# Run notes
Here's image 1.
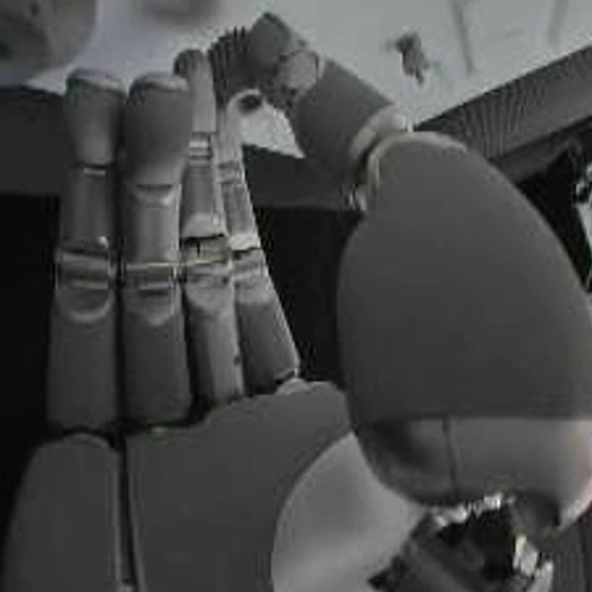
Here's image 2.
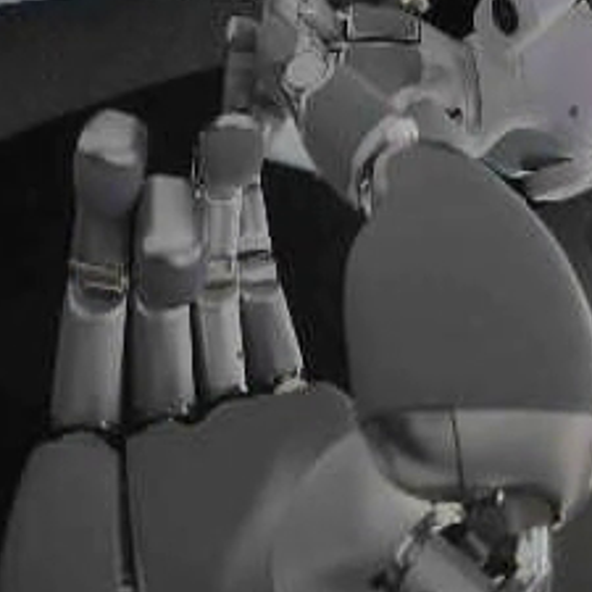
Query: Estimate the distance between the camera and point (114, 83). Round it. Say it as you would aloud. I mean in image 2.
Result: Thirteen inches.
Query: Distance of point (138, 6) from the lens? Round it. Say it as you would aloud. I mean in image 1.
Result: Four inches.
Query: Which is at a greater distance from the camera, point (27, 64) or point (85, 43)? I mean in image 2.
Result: Point (85, 43).
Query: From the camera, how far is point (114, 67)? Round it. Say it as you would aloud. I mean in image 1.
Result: Five inches.
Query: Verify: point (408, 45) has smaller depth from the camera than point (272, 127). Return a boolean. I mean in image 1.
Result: True
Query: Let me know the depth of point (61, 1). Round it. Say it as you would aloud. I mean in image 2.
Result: Seven inches.
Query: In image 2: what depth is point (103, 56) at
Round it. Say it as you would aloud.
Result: Eleven inches.
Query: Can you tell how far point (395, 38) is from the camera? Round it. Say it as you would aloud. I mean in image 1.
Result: Six inches.
